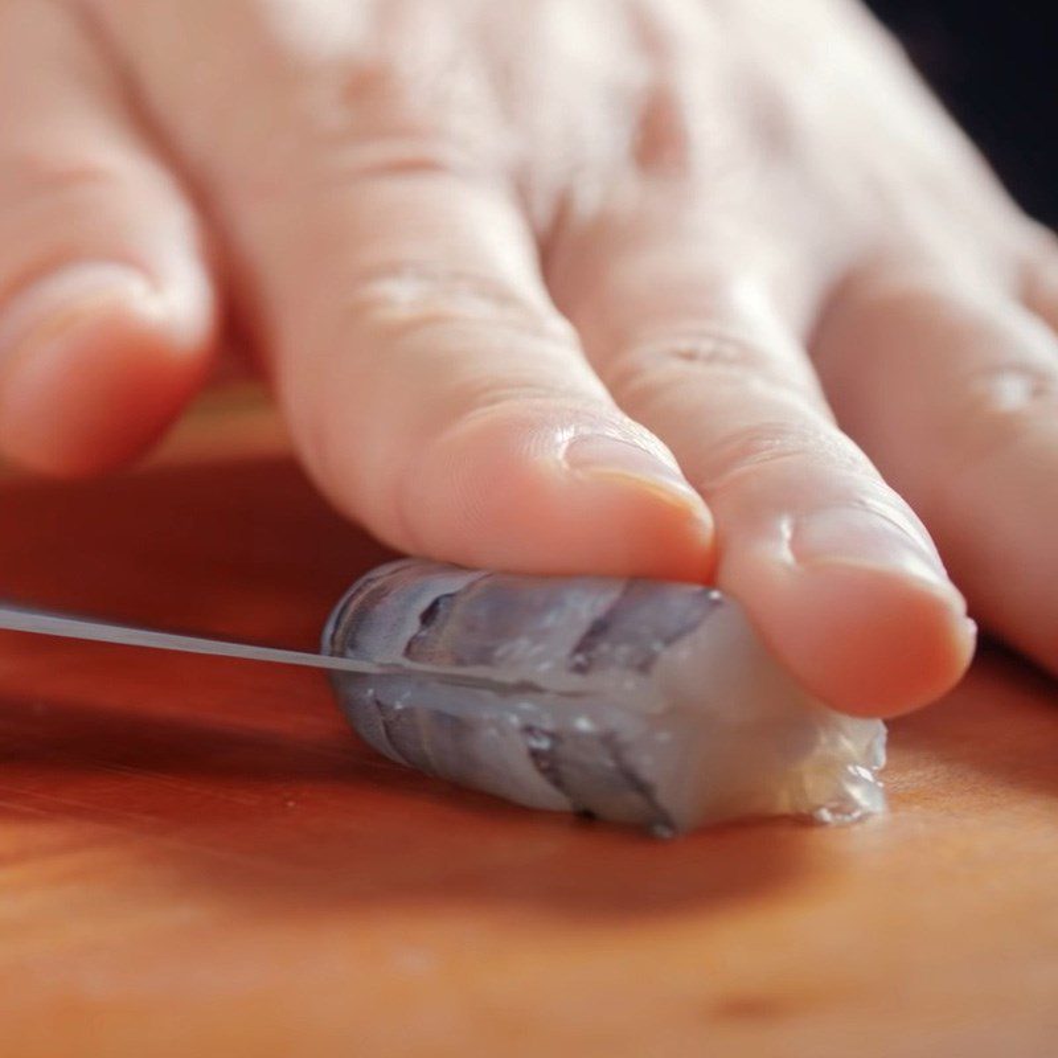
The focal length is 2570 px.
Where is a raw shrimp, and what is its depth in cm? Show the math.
Position in the image: (597, 698)
Edge pixels: (327, 635), (878, 766)
Apparent size = √((878 - 327)² + (766 - 635)²) = 566 px
Real size ≈ 4.4 cm
Depth = focal length · real size / apparent size = 2570 · 4.4 / 566 = 20.0 cm
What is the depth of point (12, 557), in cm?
28.0
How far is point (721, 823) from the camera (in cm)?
19.8
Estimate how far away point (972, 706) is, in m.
0.229
